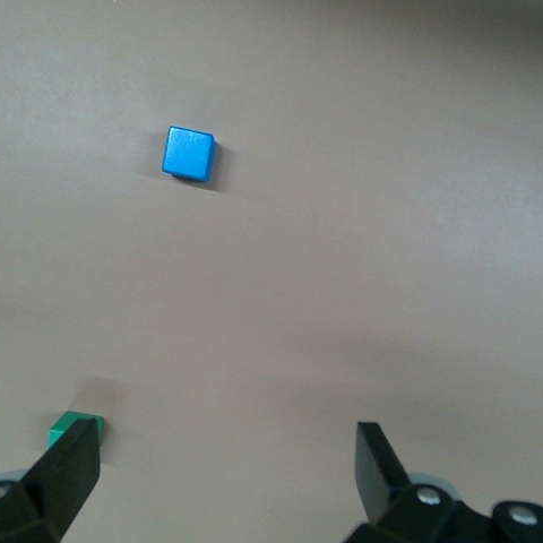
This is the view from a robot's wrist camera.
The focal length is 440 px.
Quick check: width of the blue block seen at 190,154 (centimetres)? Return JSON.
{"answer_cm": 5.7}

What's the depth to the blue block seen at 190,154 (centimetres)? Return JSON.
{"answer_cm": 48.7}

